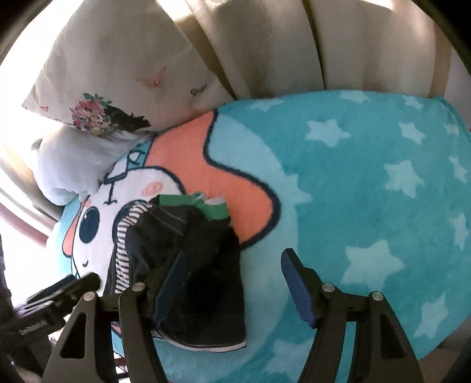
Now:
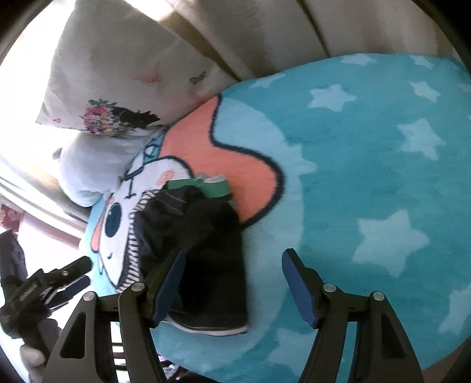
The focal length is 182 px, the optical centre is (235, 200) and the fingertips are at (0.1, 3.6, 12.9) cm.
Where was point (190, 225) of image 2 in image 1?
[190, 245]
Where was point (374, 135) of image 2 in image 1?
[363, 172]
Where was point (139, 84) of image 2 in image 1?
[139, 86]
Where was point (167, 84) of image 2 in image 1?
[167, 91]
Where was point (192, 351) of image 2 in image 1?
[186, 366]
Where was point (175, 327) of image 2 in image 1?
[170, 344]
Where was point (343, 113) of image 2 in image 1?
[337, 149]
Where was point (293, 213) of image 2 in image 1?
[289, 238]
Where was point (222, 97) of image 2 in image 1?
[218, 113]
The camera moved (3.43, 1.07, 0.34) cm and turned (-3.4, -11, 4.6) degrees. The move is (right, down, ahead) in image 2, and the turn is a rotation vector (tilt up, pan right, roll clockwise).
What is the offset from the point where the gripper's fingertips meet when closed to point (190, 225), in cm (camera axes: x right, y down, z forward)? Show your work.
In image 1: (190, 245)
Lens distortion: small
Corrected for the turn = (190, 245) rotated by (3.4, 11, -4.6) degrees = (229, 235)
Disparity in x = 229 − 190 = 39 px
Pixels from centre = 229 − 235 = -6 px
Depth = (focal length × move right − pixels from centre × move ahead) ÷ disparity = (182 × 3.43 − (-6) × 0.34) ÷ 39 = (624.26 − (-2.04)) ÷ 39 = 626.3 ÷ 39 = 16.1 cm
Right of the camera = (x − centre x) × depth ÷ focal length = (190 − 235) × 16.1 ÷ 182 = -4.0 cm
Down from the camera = (y − centre y) × depth ÷ focal length = (225 − 200) × 16.1 ÷ 182 = 2.2 cm
From the fingertips = (right, down, depth) − fingertips = (-4.0, 2.2, 16.1) − (0.1, 3.6, 12.9) = (-4.1, -1.4, 3.2) cm
Is that point where the fingertips would close? no
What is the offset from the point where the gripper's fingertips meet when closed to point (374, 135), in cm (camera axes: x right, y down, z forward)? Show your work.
In image 1: (363, 172)
Lens distortion: too large to triangulate
Depth by eye ≈ 13.4 cm
Right of the camera ≈ 14.0 cm
Down from the camera ≈ -6.5 cm
From the fingertips = (right, down, depth) − fingertips = (14.0, -6.5, 13.4) − (0.1, 3.6, 12.9) = (13.9, -10.1, 0.5) cm
Is that point where the fingertips would close? no
